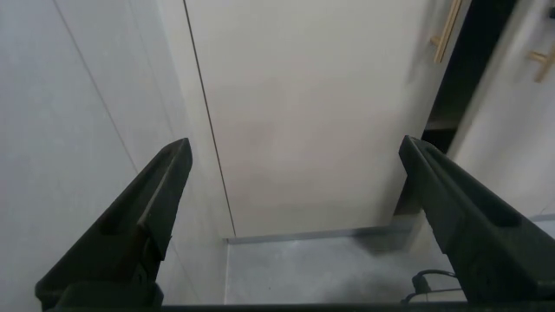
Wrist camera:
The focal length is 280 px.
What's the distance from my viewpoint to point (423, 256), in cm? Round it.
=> 77 cm
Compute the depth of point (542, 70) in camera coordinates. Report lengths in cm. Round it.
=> 45 cm
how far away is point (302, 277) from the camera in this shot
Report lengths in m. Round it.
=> 0.73 m
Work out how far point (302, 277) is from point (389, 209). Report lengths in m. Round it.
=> 0.29 m
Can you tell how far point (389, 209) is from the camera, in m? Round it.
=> 0.70 m
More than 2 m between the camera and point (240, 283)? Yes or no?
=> No
